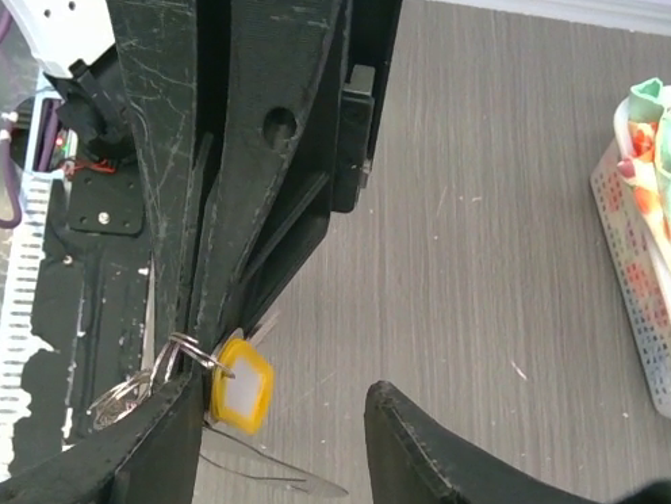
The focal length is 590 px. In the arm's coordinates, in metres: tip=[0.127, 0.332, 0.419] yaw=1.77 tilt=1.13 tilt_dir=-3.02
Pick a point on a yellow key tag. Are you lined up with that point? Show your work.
Yellow key tag: pixel (242, 390)
Going straight down, the gripper lands at: (269, 396)
Offset right in the picture ≈ -0.008 m
Offset up in the picture ≈ 0.001 m
Picture right, in the arm's axes = (cos(yaw), sin(yaw)) = (cos(1.77), sin(1.77)) = (-0.198, 0.980)
Picture up, in the arm's axes = (-sin(yaw), cos(yaw)) = (-0.980, -0.198)
Move = offset right * picture right + offset up * picture up = -0.008 * (-0.198, 0.980) + 0.001 * (-0.980, -0.198) = (0.001, -0.008) m
New position = tip + move = (0.127, 0.332) + (0.001, -0.008) = (0.128, 0.324) m
Length of the move = sqrt(0.001^2 + (-0.008)^2) = 0.008 m
Lined up (within 0.02 m)? 0.008 < 0.02, so yes
